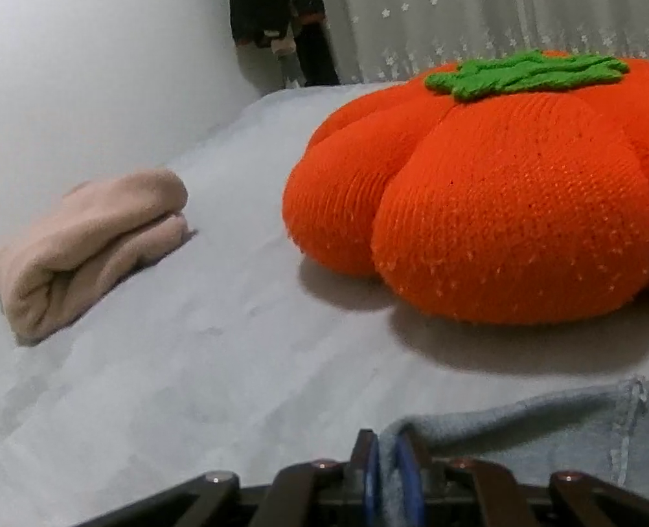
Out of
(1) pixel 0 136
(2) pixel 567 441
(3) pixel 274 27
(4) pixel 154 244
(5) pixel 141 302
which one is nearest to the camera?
(2) pixel 567 441

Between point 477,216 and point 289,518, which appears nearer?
point 289,518

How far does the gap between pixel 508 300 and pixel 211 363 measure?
0.569 feet

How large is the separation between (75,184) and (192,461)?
65.53 inches

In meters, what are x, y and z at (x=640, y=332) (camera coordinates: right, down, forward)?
(0.153, 0.030, 0.197)

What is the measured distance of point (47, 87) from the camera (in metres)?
1.455

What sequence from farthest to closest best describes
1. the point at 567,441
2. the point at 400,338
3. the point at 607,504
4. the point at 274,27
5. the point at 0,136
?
the point at 274,27, the point at 0,136, the point at 400,338, the point at 567,441, the point at 607,504

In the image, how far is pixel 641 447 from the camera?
0.137 meters

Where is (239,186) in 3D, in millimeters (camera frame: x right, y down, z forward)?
(-114, -103, 630)

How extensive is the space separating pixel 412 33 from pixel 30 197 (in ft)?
5.807

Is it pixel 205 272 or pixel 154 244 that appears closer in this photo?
pixel 205 272

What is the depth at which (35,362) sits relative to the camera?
0.362 meters

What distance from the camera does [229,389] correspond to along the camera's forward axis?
0.252 metres

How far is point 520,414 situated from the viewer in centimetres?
16.1

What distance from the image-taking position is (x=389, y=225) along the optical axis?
228 millimetres

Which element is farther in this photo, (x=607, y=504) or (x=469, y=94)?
(x=469, y=94)

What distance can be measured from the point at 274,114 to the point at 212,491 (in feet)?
3.834

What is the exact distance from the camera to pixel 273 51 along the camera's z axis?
2.270 metres

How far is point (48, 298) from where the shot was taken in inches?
16.49

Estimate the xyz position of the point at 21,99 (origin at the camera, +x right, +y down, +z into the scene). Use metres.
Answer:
(-1.064, -0.597, 1.368)

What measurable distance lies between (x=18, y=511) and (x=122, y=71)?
1897 millimetres

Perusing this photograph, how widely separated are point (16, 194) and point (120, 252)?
1278mm

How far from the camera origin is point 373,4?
2114 mm
